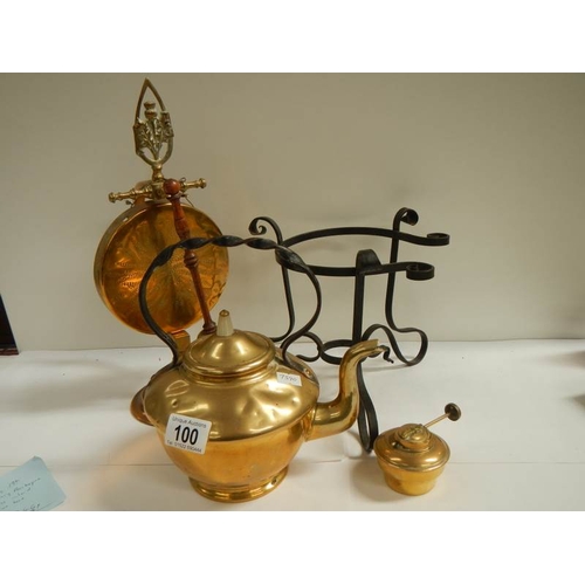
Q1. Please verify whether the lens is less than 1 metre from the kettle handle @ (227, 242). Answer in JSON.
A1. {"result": true}

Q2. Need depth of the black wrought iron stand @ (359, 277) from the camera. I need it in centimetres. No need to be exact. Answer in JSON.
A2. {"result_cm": 81}

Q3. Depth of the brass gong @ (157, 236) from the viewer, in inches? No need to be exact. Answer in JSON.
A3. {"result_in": 35}

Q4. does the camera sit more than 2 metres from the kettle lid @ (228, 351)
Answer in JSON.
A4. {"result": false}

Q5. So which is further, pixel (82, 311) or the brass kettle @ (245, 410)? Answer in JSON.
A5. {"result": "pixel (82, 311)"}

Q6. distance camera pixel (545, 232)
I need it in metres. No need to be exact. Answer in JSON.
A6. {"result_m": 1.03}

